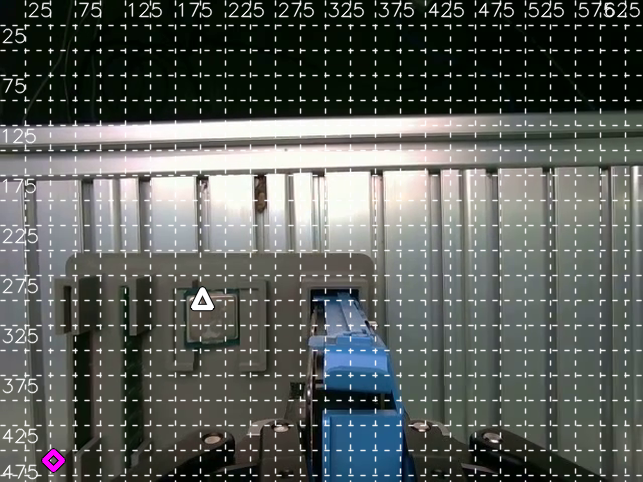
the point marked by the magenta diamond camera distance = 27.7 cm
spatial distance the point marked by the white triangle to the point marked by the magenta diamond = 16.3 cm
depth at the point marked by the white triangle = 25.6 cm
